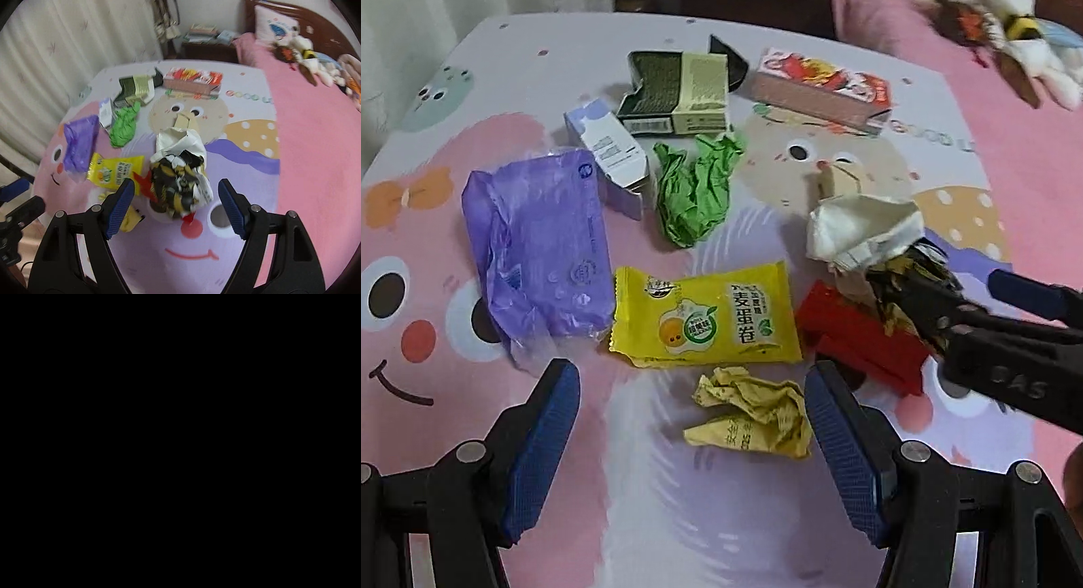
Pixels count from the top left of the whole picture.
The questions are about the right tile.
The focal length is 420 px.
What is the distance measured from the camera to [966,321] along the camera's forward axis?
147 mm

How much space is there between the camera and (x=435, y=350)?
0.265m

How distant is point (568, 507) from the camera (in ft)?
0.769

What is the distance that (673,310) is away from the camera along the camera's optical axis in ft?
0.889

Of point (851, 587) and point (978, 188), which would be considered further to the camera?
point (978, 188)

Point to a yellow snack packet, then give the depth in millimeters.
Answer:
(704, 317), 271 millimeters

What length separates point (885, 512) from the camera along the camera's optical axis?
76 millimetres

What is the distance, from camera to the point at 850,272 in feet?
0.879

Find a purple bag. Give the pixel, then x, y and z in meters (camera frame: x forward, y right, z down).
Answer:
(538, 248), at (0.271, -0.126, -0.030)

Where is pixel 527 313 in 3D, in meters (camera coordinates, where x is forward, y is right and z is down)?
(0.251, -0.124, 0.013)

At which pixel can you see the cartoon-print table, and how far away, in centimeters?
(381, 434), 23.0 centimeters

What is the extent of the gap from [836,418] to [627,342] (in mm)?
187

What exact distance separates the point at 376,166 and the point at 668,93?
331 millimetres

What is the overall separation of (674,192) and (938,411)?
0.844 ft

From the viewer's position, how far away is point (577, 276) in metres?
0.266

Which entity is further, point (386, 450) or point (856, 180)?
point (856, 180)

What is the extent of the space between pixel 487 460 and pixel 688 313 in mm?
197

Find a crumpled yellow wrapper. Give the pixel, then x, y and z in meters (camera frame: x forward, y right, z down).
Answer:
[751, 411], at (0.242, 0.018, 0.069)

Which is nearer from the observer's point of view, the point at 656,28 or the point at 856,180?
the point at 856,180

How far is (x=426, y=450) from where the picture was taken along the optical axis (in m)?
0.234

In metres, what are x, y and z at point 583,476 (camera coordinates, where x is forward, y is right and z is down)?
(0.244, -0.086, 0.118)

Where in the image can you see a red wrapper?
(864, 337)
